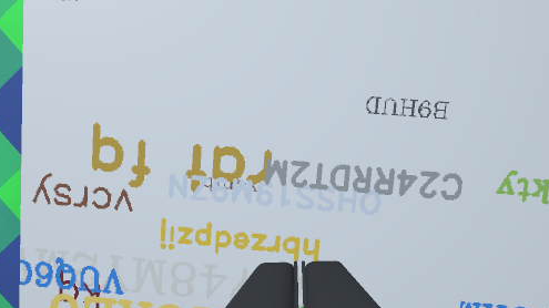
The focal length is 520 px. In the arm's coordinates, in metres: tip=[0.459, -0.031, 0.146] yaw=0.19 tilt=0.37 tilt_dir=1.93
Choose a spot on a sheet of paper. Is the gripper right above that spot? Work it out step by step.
Sheet of paper: pixel (352, 159)
Spot straight below the gripper: (311, 230)
Error right in the image ≈ 0.012 m
Error up in the image ≈ 0.021 m
Image right, in the arm's axes = (cos(yaw), sin(yaw)) = (cos(0.19), sin(0.19)) = (0.982, 0.189)
Image up, in the arm's axes = (-sin(yaw), cos(yaw)) = (-0.189, 0.982)
Move = error right × image right + error up × image up = 0.012 × (0.982, 0.189) + 0.021 × (-0.189, 0.982) = (0.008, 0.023) m
Target = tip + move = (0.459, -0.031) + (0.008, 0.023) = (0.467, -0.008) m
Length of the move = √(0.008² + 0.023²) = 0.024 m
Lined up (within 0.02 m)? 0.024 ≥ 0.02, so no
